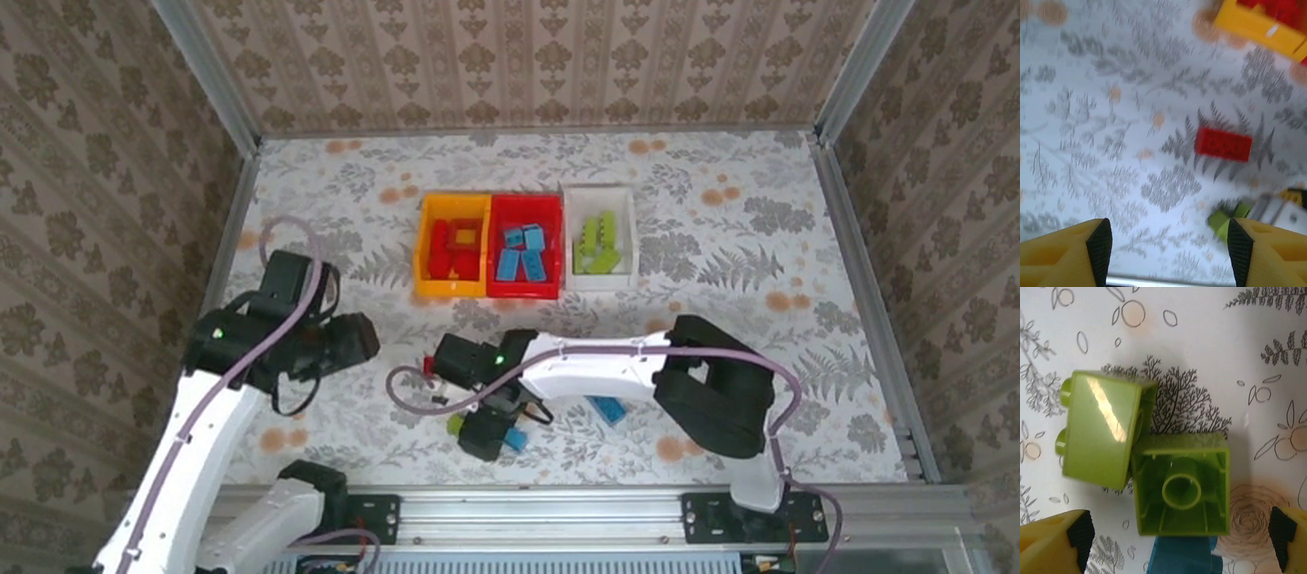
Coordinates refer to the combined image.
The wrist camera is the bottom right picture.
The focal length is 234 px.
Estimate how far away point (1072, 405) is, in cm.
6.4
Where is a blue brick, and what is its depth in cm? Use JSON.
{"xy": [1185, 557], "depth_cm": 7.7}
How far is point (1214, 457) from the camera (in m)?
0.09
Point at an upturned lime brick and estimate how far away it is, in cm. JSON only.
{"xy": [1182, 487], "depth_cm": 8.8}
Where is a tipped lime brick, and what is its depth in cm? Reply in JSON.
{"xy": [1101, 430], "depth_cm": 6.5}
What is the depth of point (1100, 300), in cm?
8.5
